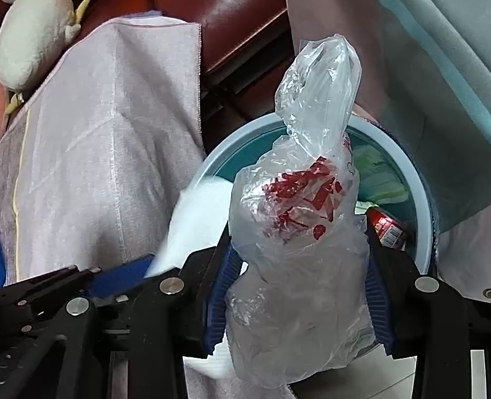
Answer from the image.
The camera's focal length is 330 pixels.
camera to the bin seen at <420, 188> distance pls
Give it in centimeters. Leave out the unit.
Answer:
21.7
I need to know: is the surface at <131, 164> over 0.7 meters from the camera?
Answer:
No
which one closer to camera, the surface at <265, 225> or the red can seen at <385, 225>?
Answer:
surface at <265, 225>
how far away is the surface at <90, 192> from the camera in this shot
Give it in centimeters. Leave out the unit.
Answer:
31.7
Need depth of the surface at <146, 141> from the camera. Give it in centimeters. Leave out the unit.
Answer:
35.7
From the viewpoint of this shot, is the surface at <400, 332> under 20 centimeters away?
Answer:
Yes
